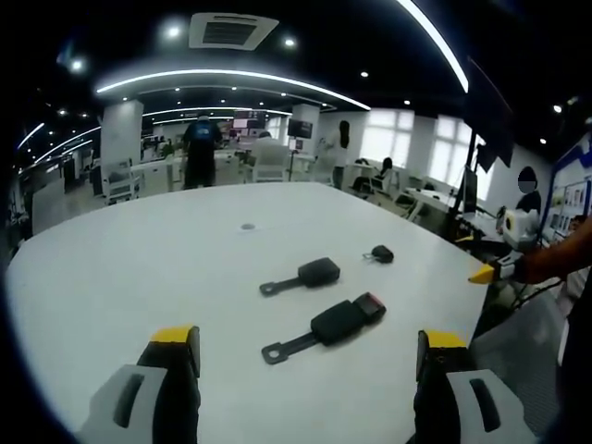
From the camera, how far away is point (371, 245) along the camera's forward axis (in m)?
0.54

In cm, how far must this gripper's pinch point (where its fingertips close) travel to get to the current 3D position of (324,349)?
15.9

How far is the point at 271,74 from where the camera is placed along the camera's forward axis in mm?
3101

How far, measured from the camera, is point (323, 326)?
25.2 cm

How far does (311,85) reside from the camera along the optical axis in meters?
3.61

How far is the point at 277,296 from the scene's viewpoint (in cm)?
32.6

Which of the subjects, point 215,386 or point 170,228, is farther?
point 170,228

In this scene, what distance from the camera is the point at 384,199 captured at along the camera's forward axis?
2.99 m

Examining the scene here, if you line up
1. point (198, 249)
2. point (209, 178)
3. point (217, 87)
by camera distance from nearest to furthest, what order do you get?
point (198, 249), point (209, 178), point (217, 87)

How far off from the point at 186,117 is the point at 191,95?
0.67m

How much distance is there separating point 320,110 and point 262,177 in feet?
15.45

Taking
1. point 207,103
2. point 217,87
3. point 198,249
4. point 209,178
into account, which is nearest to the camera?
point 198,249

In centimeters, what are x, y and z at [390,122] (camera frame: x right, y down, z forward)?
(221.7, -302.3, 408.9)

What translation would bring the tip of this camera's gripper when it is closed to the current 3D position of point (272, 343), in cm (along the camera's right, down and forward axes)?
(-4.9, 8.5, 12.5)

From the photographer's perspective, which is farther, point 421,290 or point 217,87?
point 217,87

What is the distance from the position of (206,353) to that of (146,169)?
298.6 centimetres

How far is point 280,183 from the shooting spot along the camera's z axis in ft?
3.75

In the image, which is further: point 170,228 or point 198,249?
point 170,228

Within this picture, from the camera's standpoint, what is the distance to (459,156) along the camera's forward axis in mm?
3003

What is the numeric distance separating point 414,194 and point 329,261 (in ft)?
6.86

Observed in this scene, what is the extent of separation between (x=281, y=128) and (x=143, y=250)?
6.04 metres

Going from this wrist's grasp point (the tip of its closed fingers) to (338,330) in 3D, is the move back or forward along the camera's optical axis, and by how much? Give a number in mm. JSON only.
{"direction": "forward", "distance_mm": 134}

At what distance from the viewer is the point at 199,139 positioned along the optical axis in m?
2.10

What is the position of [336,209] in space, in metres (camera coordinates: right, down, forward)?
(0.128, -0.122, 0.799)

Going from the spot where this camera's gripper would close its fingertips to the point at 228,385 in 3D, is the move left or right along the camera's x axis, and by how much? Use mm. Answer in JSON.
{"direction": "left", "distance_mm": 94}

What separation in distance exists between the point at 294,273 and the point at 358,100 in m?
5.67

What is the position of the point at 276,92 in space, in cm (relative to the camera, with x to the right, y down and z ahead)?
(-77.1, -387.3, 410.7)
